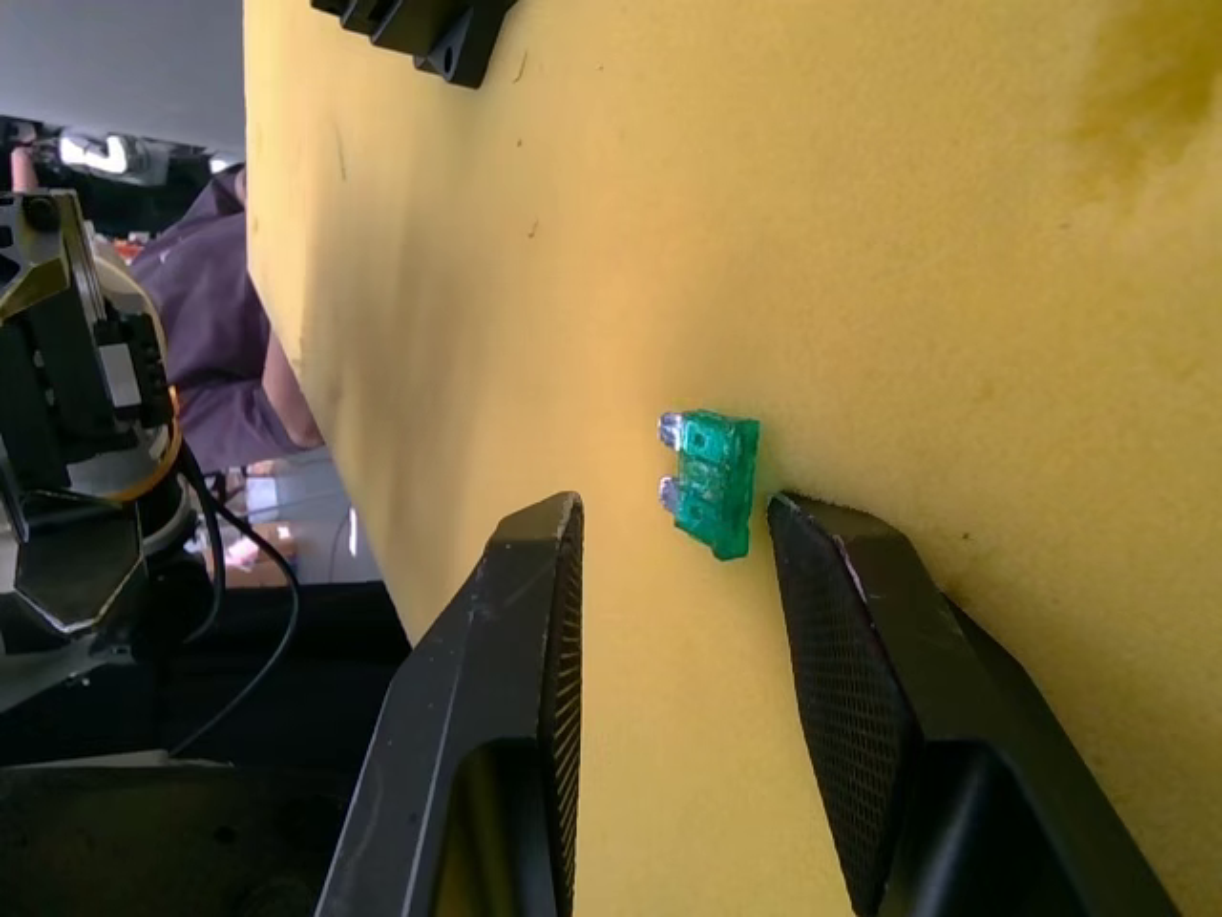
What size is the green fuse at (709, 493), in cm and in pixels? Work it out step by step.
Actual span ≈ 1.8 cm
Endpoints: (709, 413), (709, 547)
Apparent span = 547 − 413 = 134 px
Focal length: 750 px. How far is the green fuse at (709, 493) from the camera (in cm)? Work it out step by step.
Distance from the camera = focal length × actual span ÷ apparent span = 750 × 1.8 ÷ 134 = 10.1 cm
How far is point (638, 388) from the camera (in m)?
0.120
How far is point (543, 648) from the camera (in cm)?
6.6
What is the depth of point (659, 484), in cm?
11.4
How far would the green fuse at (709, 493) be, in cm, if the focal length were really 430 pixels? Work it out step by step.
Distance from the camera = focal length × actual span ÷ apparent span = 430 × 1.8 ÷ 134 = 5.8 cm
